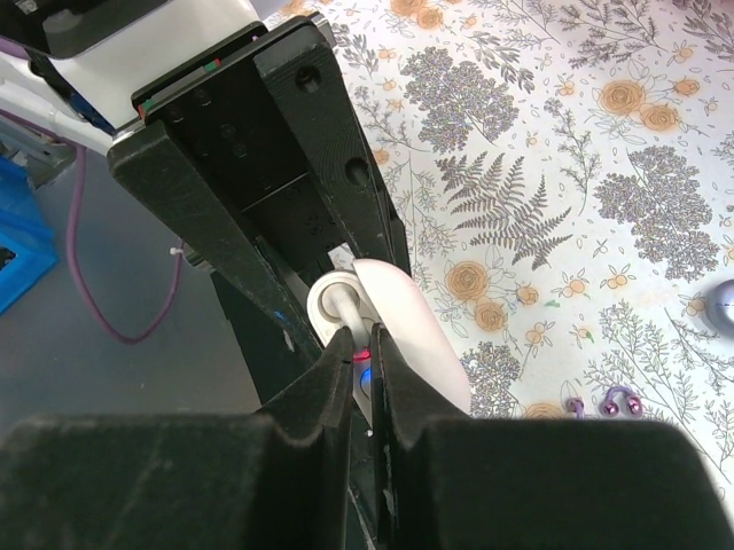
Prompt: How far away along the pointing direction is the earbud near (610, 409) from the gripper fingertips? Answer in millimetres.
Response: around 74 mm

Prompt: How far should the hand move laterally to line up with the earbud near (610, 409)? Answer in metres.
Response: 0.201 m to the right

